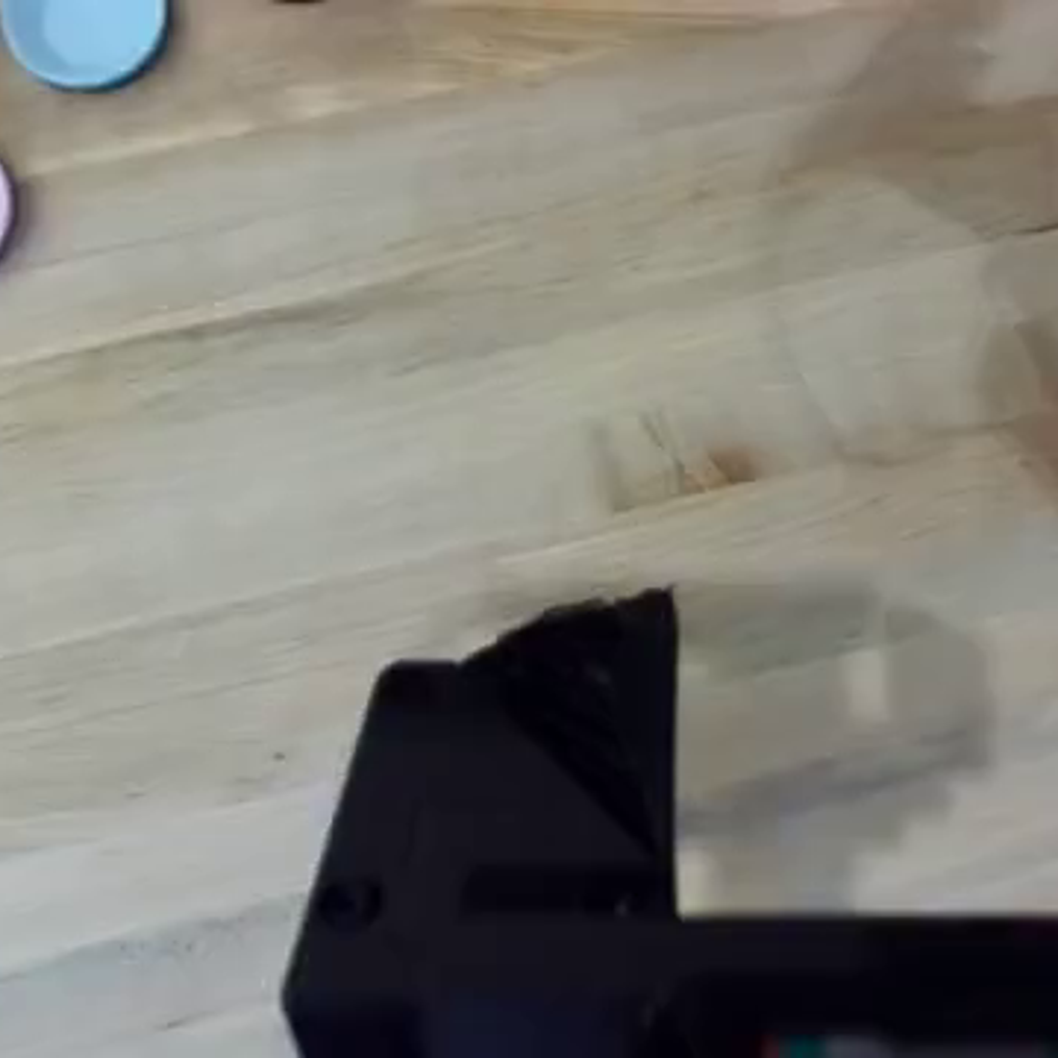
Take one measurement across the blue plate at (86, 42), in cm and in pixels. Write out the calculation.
Physical size ≈ 7.4 cm
Edges: (10, 45), (160, 45)
Size in pixels = 160 − 10 = 150 px
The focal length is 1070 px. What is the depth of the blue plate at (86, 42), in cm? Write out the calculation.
Distance = focal length × physical size ÷ size in pixels = 1070 × 7.4 ÷ 150 = 52.8 cm
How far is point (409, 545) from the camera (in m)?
0.513
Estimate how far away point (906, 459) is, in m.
0.524
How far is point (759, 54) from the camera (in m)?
0.547
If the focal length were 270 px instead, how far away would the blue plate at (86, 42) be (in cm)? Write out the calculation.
Distance = focal length × physical size ÷ size in pixels = 270 × 7.4 ÷ 150 = 13.3 cm
